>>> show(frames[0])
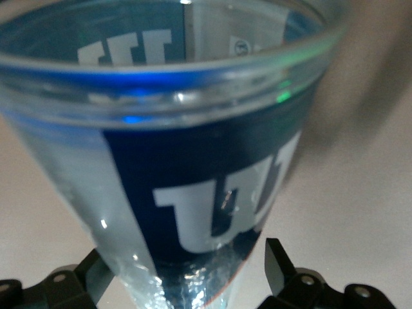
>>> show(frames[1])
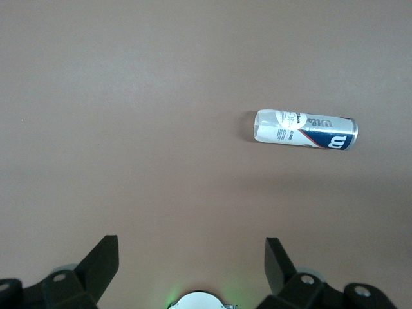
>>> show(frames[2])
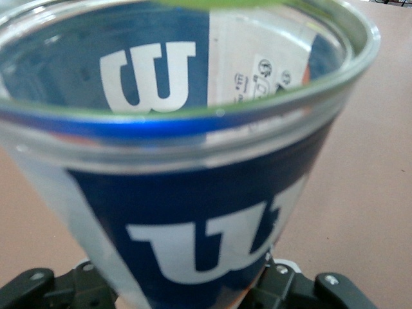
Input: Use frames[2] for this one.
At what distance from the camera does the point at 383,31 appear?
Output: Roughly 669 mm.
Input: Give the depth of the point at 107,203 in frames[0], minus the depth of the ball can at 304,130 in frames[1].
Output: -403 mm.
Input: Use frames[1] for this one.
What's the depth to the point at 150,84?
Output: Roughly 597 mm.
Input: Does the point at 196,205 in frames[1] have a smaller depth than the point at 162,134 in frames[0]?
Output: No.
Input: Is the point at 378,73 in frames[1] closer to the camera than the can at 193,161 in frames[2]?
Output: No.
